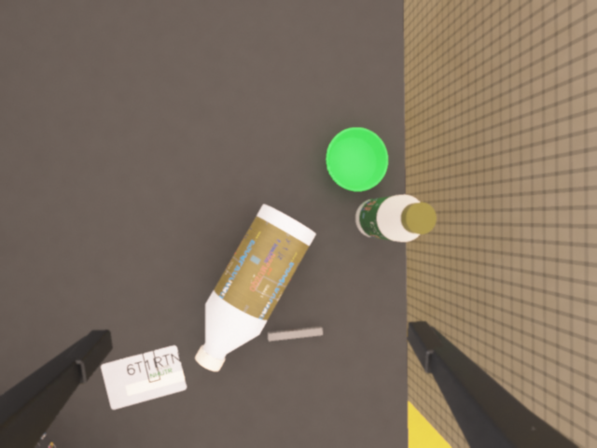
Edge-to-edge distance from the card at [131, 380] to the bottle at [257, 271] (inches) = 1.4
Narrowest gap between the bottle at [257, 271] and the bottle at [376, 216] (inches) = 2.4
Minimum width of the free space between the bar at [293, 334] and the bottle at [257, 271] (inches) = 0.8
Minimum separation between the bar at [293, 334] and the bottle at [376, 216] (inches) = 4.9
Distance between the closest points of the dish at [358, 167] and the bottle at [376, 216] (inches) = 0.6
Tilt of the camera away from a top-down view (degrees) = 8
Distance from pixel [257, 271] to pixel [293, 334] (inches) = 4.5
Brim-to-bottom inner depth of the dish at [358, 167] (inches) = 0.8
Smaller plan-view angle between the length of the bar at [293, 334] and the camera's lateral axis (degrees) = 4
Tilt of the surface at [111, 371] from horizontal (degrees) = 0
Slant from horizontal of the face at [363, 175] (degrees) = 1
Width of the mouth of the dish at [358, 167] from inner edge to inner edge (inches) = 2.8
